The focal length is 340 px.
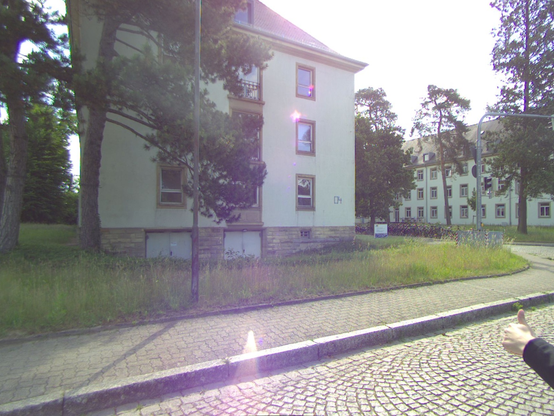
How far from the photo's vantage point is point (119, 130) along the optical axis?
16826 millimetres

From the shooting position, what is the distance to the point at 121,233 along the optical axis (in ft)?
54.9

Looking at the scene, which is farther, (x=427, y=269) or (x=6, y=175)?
(x=6, y=175)

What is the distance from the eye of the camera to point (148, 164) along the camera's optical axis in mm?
17404

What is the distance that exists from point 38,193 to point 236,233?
34.6 meters

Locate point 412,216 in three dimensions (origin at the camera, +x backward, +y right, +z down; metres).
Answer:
(-67.25, 27.03, 1.62)

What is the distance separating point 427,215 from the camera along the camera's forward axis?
6433cm

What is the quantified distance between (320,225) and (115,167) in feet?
41.2

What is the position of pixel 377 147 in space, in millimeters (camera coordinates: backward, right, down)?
(-36167, 10710, -6129)

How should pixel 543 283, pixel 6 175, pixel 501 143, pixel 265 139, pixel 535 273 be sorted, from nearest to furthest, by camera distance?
pixel 543 283
pixel 535 273
pixel 6 175
pixel 265 139
pixel 501 143

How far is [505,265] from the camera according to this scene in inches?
386

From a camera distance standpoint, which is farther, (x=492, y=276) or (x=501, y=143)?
(x=501, y=143)

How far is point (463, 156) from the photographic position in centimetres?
4790

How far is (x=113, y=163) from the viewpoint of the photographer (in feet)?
54.6

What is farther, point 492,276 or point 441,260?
point 441,260

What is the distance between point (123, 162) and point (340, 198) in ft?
44.9

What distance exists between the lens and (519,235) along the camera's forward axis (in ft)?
83.5

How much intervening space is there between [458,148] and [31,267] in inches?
2096

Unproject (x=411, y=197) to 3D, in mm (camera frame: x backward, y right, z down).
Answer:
(-67690, 26827, -1933)

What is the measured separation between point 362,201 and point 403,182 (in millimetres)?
5025

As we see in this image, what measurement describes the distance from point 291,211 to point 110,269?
48.2ft

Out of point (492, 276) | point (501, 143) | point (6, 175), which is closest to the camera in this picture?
point (492, 276)

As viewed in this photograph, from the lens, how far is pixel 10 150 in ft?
34.9
